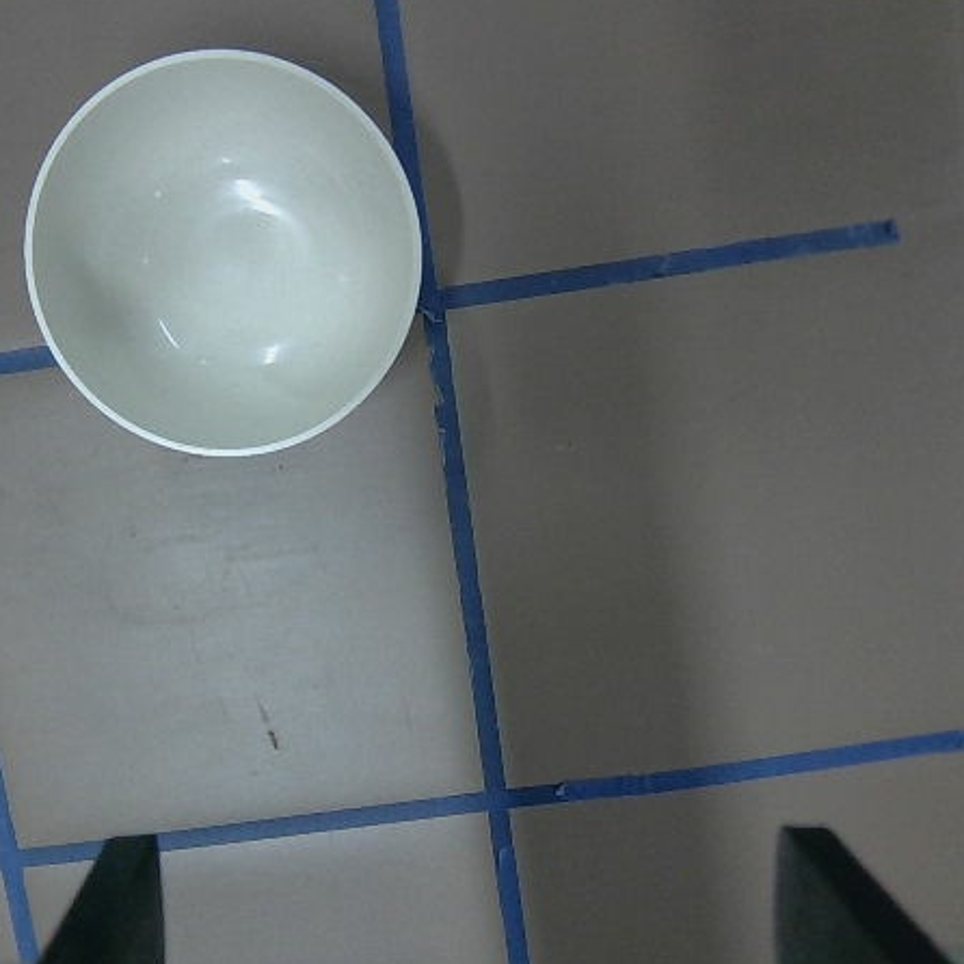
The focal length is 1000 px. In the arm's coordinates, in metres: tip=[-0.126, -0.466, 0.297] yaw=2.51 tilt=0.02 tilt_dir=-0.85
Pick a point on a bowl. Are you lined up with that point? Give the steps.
Bowl: pixel (221, 241)
Where the gripper would land: (428, 544)
Gap right in the picture ~ -0.090 m
Gap up in the picture ~ 0.138 m
Picture right, in the arm's axes = (cos(yaw), sin(yaw)) = (cos(2.51), sin(2.51)) = (-0.807, 0.590)
Picture up, in the arm's axes = (-sin(yaw), cos(yaw)) = (-0.590, -0.807)
Move = gap right * picture right + gap up * picture up = -0.090 * (-0.807, 0.590) + 0.138 * (-0.590, -0.807) = (-0.009, -0.164) m
Goal = tip + move = (-0.126, -0.466) + (-0.009, -0.164) = (-0.135, -0.630) m
Length of the move = sqrt((-0.009)**2 + (-0.164)**2) = 0.164 m
Lined up (within 0.02 m)? 0.164 >= 0.02, so no
